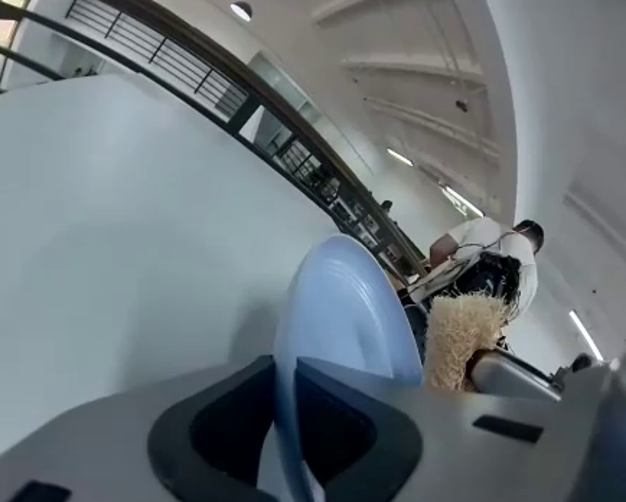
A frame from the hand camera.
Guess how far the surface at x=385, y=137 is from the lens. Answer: Around 649.5cm.
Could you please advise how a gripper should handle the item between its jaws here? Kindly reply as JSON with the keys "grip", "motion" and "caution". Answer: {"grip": "hold the rim firmly but gently", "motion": "move slowly and lower it flat before releasing", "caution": "avoid squeezing too hard or knocking the edge"}
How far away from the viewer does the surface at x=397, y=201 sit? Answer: Around 615.8cm.
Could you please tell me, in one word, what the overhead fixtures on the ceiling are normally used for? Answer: Lighting
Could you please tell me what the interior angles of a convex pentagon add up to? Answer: 540 degrees
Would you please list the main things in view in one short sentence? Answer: I can see a pale blue plate in a gripper, a shaggy beige object, a person in a white top, railings and ceiling lights.
